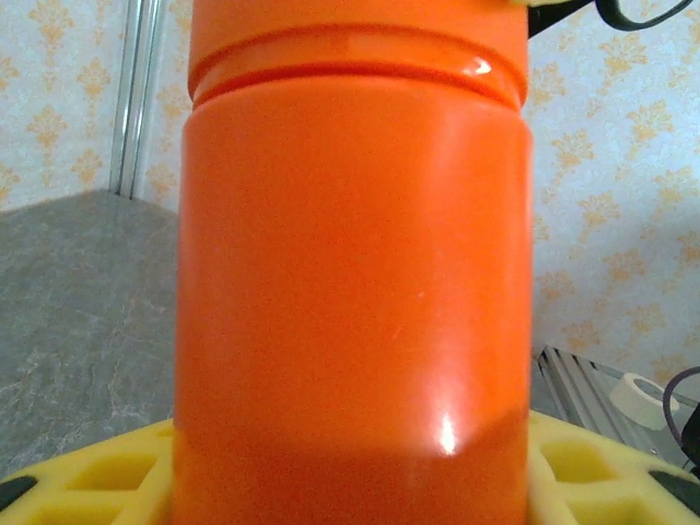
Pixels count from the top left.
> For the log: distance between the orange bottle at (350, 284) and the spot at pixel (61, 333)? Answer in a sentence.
The segment joining the orange bottle at (350, 284) and the spot at pixel (61, 333) has a length of 16.0 inches.
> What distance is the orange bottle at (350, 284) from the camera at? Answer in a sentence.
The camera sees the orange bottle at (350, 284) at a depth of 2.0 inches.
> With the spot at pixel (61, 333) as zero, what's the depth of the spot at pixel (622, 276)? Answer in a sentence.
Subtracting the depth of the spot at pixel (61, 333) from that of the spot at pixel (622, 276) gives 9.9 inches.
